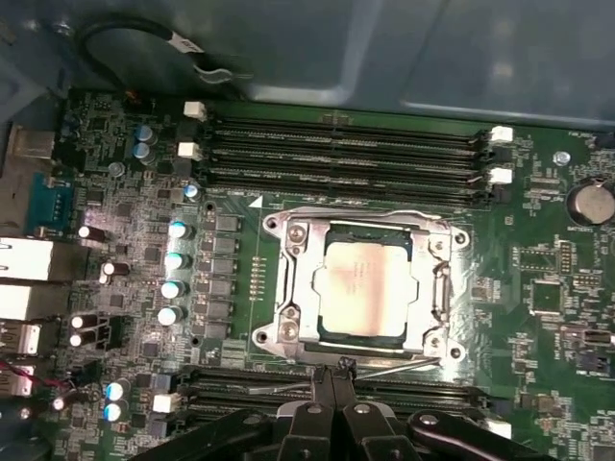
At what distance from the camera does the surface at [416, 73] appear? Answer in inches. 6.5 inches.
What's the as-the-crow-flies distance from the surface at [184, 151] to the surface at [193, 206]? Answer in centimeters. 2.9 centimeters.
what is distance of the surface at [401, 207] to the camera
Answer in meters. 0.194 meters.
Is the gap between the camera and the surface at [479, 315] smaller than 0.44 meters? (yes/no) Yes.
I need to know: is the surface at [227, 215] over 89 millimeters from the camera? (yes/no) Yes.
